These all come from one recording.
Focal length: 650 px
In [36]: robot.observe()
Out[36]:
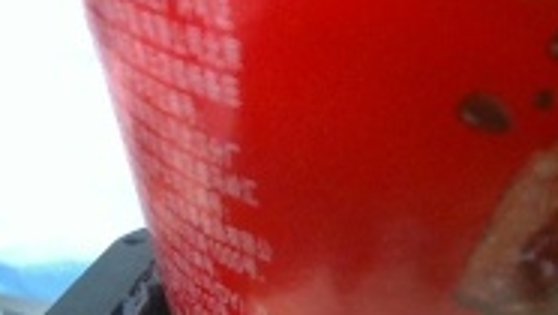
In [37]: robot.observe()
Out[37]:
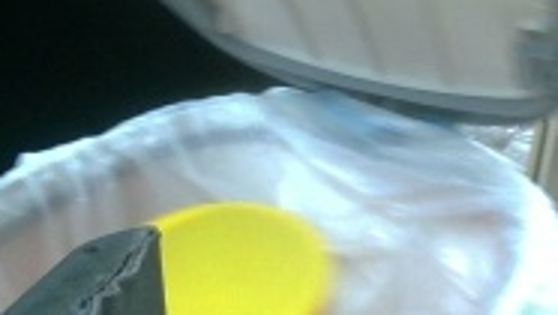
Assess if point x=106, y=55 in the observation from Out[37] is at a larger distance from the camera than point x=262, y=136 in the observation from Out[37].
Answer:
Yep.
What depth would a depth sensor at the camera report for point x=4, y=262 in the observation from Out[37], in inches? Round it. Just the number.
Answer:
10
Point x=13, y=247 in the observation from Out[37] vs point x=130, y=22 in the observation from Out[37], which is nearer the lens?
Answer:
point x=13, y=247 in the observation from Out[37]
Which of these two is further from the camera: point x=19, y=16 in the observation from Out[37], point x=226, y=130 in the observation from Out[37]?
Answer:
point x=19, y=16 in the observation from Out[37]
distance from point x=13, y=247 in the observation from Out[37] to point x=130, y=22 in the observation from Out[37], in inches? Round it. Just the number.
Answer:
35
